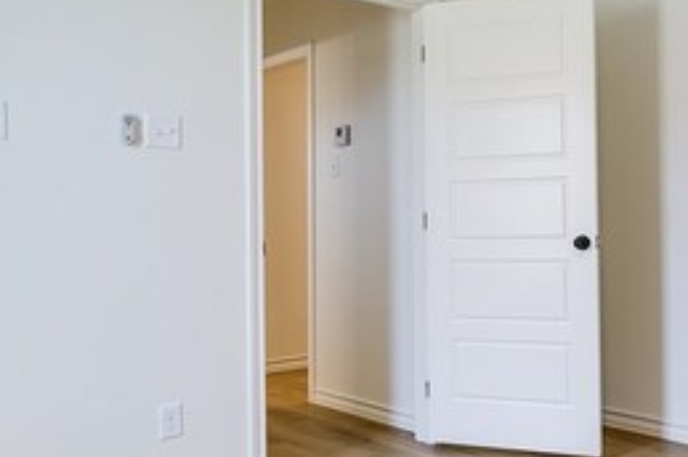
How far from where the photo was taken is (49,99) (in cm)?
275

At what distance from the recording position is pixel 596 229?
316cm

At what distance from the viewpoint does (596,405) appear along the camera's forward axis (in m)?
3.16

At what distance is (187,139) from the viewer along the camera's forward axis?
9.81 ft

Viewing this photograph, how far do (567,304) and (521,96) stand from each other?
924 mm

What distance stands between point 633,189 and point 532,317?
0.83 metres

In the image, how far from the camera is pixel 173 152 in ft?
9.73

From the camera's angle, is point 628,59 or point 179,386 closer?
point 179,386

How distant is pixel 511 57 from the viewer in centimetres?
335

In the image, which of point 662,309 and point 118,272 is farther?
point 662,309

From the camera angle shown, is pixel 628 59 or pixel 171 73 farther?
pixel 628 59

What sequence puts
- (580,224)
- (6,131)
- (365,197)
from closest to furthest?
(6,131)
(580,224)
(365,197)

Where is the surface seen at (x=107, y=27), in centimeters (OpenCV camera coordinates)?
(-74, -67, 284)

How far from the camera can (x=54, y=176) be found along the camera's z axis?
2757 mm

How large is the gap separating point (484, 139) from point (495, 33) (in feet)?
1.55

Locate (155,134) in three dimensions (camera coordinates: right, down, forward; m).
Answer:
(-0.61, -0.33, 2.93)

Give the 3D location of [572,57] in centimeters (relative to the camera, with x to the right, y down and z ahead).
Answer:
(98, -74, 322)

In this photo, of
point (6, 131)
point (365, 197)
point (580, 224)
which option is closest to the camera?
point (6, 131)

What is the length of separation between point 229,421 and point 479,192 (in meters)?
1.37

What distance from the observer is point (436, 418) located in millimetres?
3545

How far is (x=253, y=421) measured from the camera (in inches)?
122

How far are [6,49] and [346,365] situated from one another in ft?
7.69

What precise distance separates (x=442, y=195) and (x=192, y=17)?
4.12 feet
